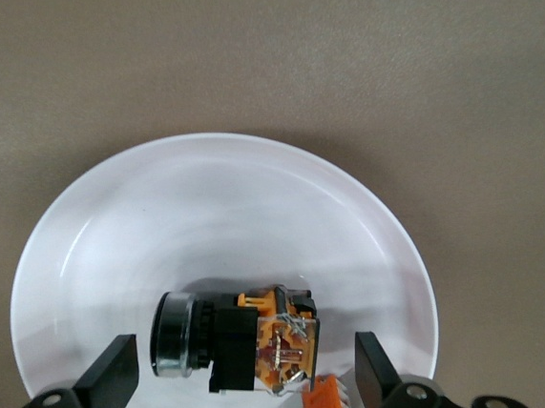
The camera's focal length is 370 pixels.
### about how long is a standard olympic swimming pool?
about 50 metres

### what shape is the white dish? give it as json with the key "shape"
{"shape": "round"}

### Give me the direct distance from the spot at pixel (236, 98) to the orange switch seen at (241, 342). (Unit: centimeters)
10.2 cm.

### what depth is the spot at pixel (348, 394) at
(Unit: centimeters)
17.2 cm.

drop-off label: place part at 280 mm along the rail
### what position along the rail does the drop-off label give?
the label says 280 mm along the rail.

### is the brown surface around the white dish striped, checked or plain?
plain, no stripes or checks

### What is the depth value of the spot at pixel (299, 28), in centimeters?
15.1 cm.

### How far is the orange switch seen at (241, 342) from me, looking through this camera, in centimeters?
15.0 cm.

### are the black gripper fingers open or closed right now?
the gripper is open, with its fingers spread apart.

